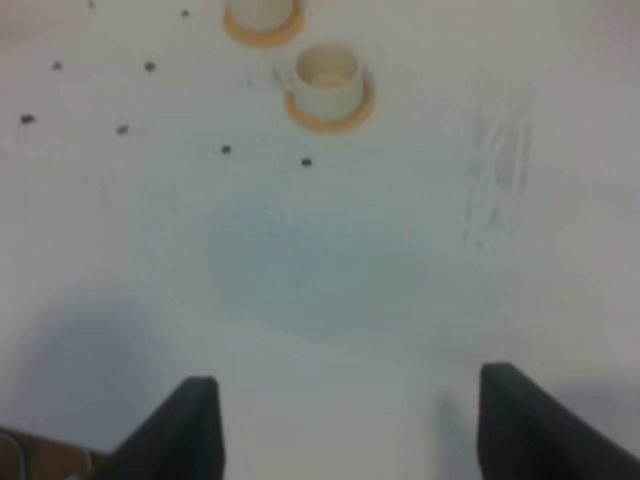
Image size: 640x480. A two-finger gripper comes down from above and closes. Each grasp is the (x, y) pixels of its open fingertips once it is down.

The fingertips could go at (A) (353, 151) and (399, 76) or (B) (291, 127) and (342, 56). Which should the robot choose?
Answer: B

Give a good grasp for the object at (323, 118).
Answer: [[291, 121], [373, 78]]

